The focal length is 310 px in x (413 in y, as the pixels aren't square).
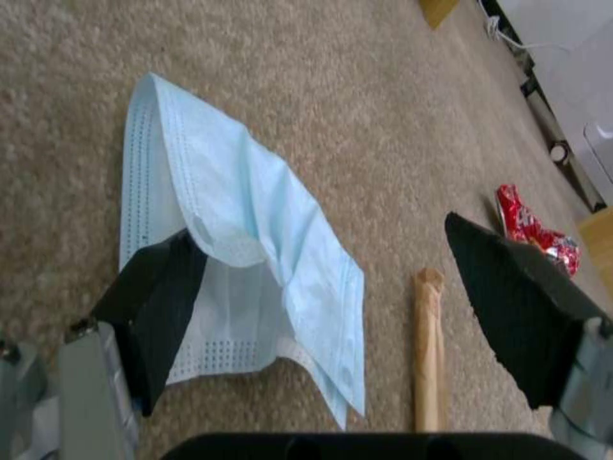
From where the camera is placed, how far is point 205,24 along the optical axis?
18.8cm

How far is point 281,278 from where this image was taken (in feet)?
0.385

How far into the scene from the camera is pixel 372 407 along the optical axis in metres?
0.168

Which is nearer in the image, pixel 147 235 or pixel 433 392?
pixel 147 235

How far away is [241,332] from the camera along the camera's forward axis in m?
0.117

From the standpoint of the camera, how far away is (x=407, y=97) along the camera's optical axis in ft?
1.185

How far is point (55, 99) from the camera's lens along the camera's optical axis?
0.123m

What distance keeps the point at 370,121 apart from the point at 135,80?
0.194 m

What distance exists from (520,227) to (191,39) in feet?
1.317

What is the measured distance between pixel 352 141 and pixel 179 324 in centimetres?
18.8

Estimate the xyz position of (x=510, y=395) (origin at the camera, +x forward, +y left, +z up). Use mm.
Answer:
(273, -181, -111)

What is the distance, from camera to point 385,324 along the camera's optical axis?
0.652 ft

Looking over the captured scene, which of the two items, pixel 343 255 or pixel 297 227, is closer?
pixel 297 227

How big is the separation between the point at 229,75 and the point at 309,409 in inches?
5.78

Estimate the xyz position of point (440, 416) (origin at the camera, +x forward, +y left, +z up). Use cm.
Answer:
(18.1, -7.9, -8.3)

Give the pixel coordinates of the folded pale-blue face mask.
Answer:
(242, 268)

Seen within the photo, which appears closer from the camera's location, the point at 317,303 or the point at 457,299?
the point at 317,303

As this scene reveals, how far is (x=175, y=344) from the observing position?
9.2cm
